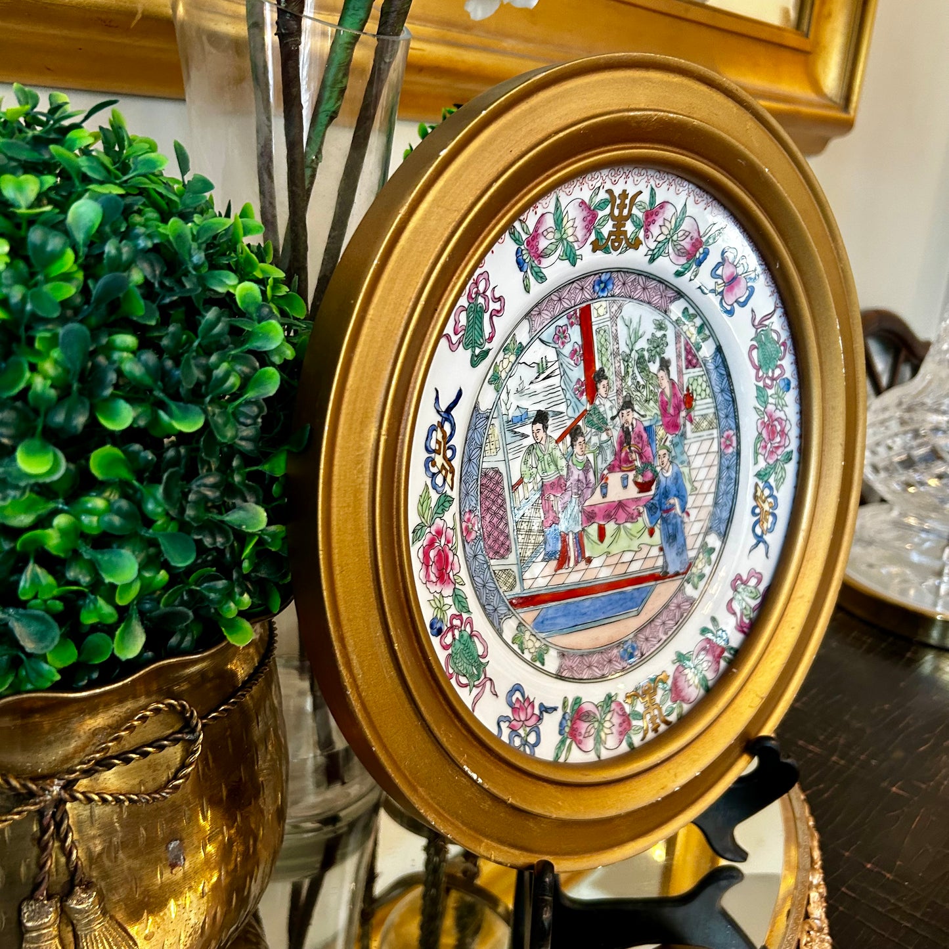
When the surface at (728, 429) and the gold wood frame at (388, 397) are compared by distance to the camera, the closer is the gold wood frame at (388, 397).
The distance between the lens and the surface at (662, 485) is 633mm.
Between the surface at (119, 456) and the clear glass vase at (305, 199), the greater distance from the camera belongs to the clear glass vase at (305, 199).
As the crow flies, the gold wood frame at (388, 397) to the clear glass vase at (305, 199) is 120mm.
